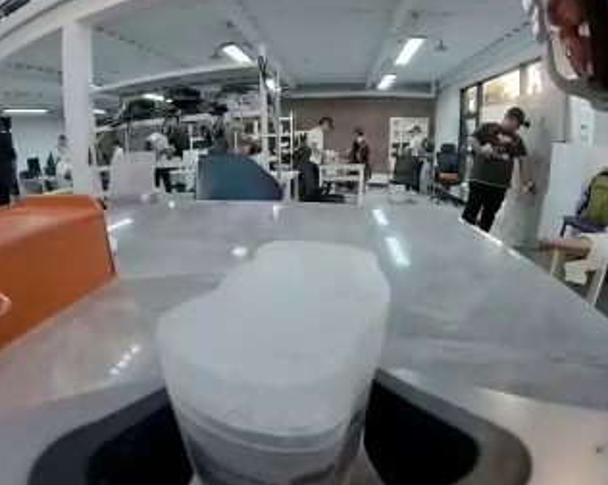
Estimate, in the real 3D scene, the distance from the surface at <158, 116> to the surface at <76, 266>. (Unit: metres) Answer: 2.759 metres
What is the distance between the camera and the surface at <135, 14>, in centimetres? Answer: 258.7 centimetres
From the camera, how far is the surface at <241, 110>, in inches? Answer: 90.3 inches
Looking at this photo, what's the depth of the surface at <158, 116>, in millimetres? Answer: 2386 millimetres
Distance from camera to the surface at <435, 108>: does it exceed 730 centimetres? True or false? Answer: false
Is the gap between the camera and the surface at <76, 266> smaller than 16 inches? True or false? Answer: true
